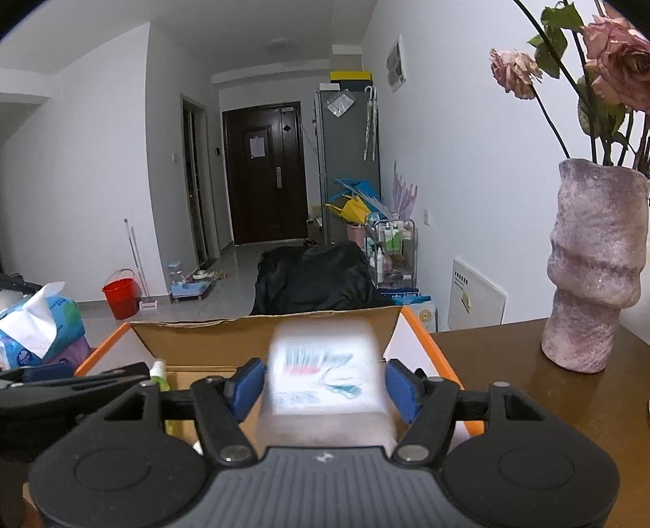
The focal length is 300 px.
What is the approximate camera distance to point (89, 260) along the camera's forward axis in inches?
89.01

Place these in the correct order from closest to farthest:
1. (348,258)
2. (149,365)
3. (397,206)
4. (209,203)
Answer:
(149,365)
(348,258)
(397,206)
(209,203)

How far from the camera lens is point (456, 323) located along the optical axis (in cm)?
126.2

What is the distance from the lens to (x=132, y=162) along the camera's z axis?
6.609 feet

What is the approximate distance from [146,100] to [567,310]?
2935 mm

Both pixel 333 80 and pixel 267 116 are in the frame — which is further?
pixel 267 116

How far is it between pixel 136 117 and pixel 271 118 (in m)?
2.403

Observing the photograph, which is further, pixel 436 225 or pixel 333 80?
pixel 333 80

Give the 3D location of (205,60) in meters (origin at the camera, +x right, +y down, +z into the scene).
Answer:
(-1.547, -2.994, 2.800)

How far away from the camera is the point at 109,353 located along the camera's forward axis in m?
0.262

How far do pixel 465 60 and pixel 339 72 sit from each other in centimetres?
204.8

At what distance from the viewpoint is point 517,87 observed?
0.750 ft

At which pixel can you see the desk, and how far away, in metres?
(528,366), 0.299 metres

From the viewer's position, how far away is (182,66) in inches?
94.47

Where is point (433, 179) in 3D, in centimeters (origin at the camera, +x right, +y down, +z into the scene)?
(55.5, -58.7, 141.7)

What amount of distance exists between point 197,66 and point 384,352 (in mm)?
4178

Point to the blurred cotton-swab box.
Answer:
[325,378]

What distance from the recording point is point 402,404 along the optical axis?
0.103 m

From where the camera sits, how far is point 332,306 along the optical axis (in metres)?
1.346
